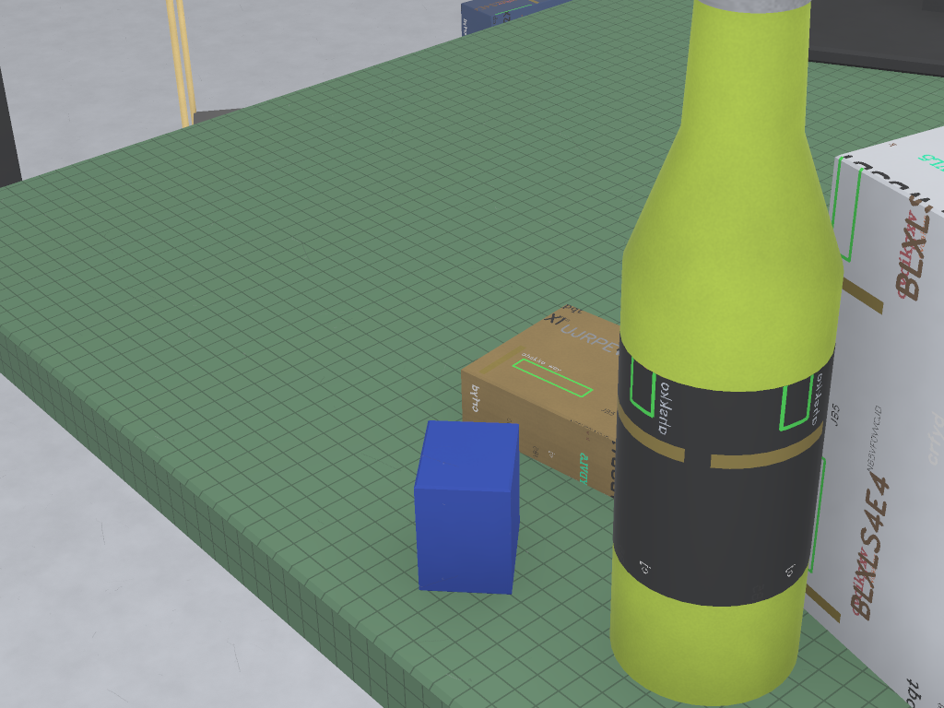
the block at pixel x=467, y=507 observed depth: 50.0 cm.
the surface at x=737, y=99 depth: 38.4 cm.
nearest to cam (the surface at x=762, y=101|the surface at x=402, y=455): The surface at x=762, y=101.
